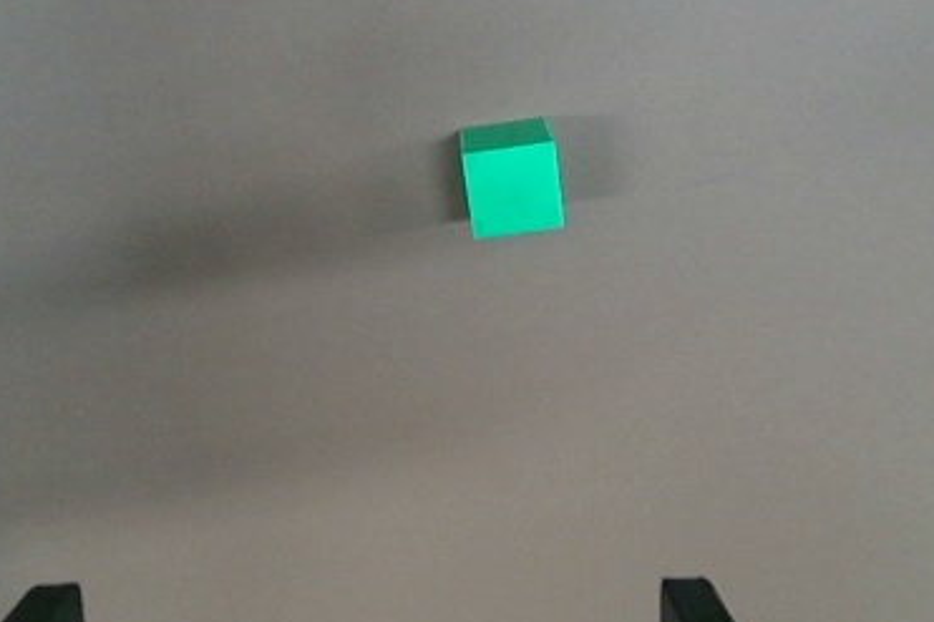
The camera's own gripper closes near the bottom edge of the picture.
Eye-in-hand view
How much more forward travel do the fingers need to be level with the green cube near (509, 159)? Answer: About 21.7 cm
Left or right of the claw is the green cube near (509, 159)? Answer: Right
